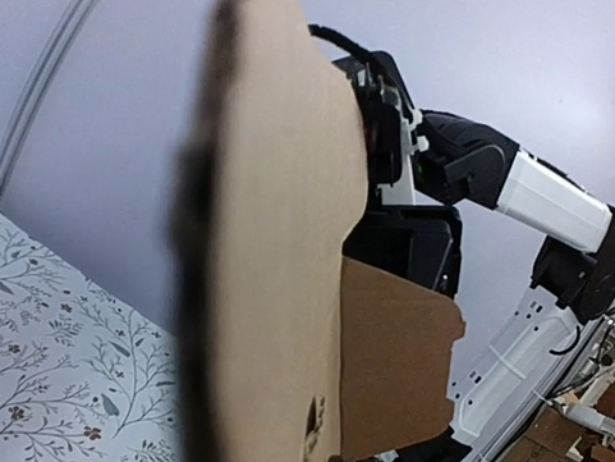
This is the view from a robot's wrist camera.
- the point at (413,343)/the point at (595,141) closer to camera: point at (413,343)
- the point at (12,35) distance from lens (inches): 20
- the point at (584,268) distance to camera (inches): 16
- the point at (563,56) camera range (inches): 24
